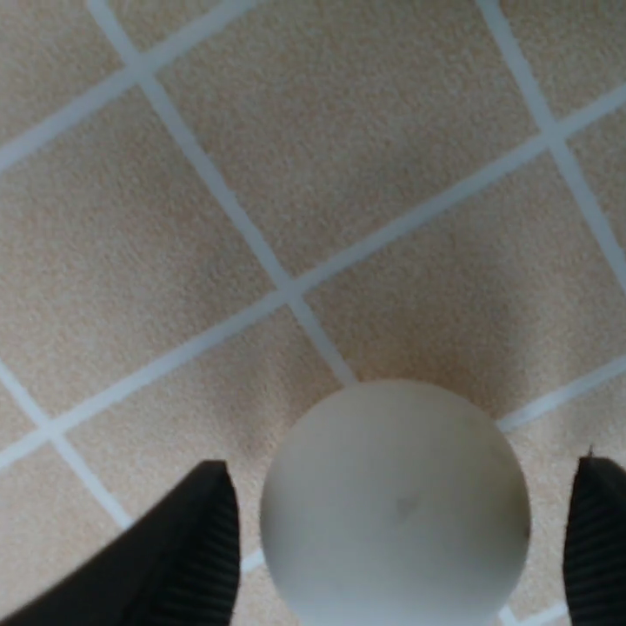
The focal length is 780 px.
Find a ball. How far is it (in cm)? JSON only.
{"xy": [397, 509], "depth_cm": 9.5}
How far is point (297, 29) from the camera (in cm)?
11.0
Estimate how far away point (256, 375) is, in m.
0.127
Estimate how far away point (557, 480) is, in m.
0.134
